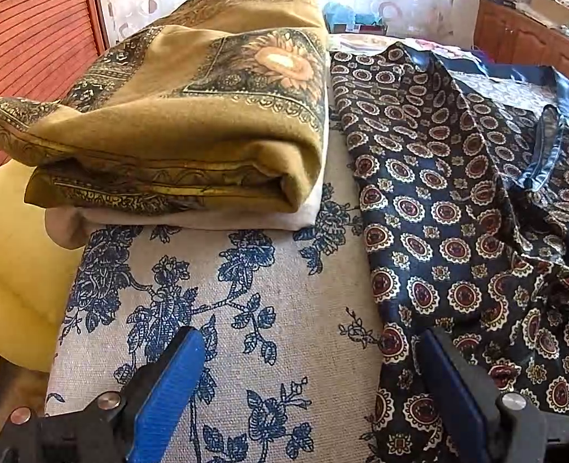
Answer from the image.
Is the surface at [554, 147] nearer the camera than the surface at [300, 233] is?

No

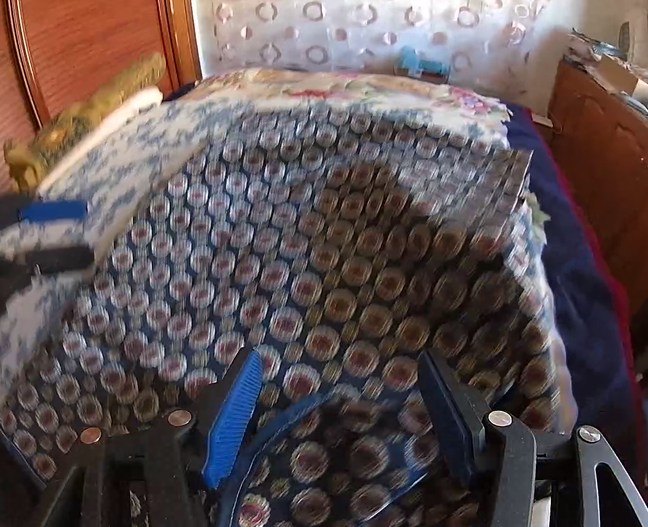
Is the surface at [573, 186] nearer the camera than the surface at [79, 380] is?

No

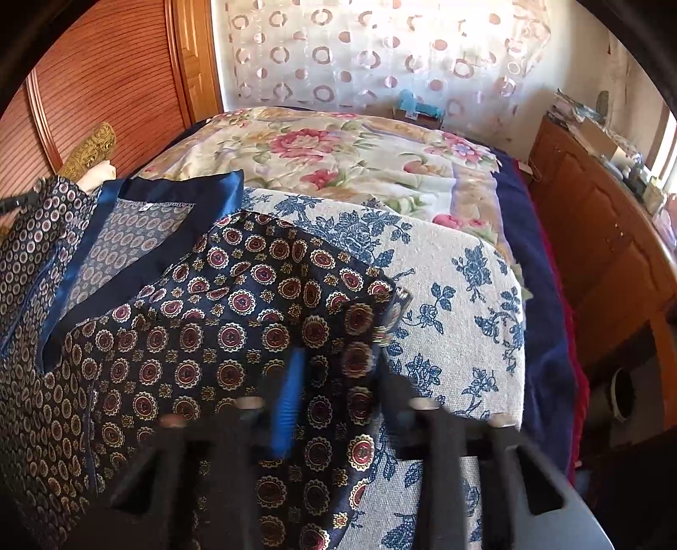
Is the surface at [386, 383] nearer the camera than the surface at [336, 206] is?

Yes

